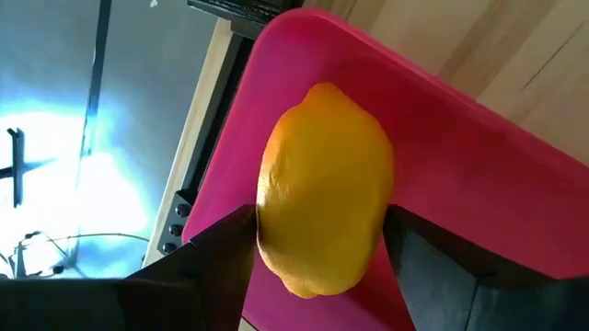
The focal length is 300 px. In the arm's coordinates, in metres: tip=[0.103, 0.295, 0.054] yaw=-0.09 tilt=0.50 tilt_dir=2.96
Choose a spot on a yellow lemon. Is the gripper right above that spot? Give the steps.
Yellow lemon: at (324, 188)
Going straight down, the gripper lands at: (324, 219)
Gap right in the image ≈ 0.005 m
Gap up in the image ≈ 0.018 m
Image right, in the arm's axes = (cos(yaw), sin(yaw)) = (cos(-0.09), sin(-0.09)) = (0.996, -0.090)
Image up, in the arm's axes = (-sin(yaw), cos(yaw)) = (0.090, 0.996)
Move = gap right × image right + gap up × image up = 0.005 × (0.996, -0.090) + 0.018 × (0.090, 0.996) = (0.007, 0.017) m
New position = tip + move = (0.103, 0.295) + (0.007, 0.017) = (0.110, 0.312) m
Distance to move = √(0.007² + 0.017²) = 0.018 m
Lined up (within 0.02 m)? 0.018 < 0.02, so yes
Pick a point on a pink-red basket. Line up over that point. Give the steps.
Pink-red basket: at (479, 129)
Going straight down, the gripper lands at: (324, 219)
Gap right in the image ≈ 0.045 m
Gap up in the image ≈ 0.030 m
Image right, in the arm's axes = (cos(yaw), sin(yaw)) = (cos(-0.09), sin(-0.09)) = (0.996, -0.090)
Image up, in the arm's axes = (-sin(yaw), cos(yaw)) = (0.090, 0.996)
Move = gap right × image right + gap up × image up = 0.045 × (0.996, -0.090) + 0.030 × (0.090, 0.996) = (0.048, 0.026) m
New position = tip + move = (0.103, 0.295) + (0.048, 0.026) = (0.151, 0.321) m
Distance to move = √(0.048² + 0.026²) = 0.055 m
Lined up before moving (within 0.02 m)? 0.055 ≥ 0.02, so no
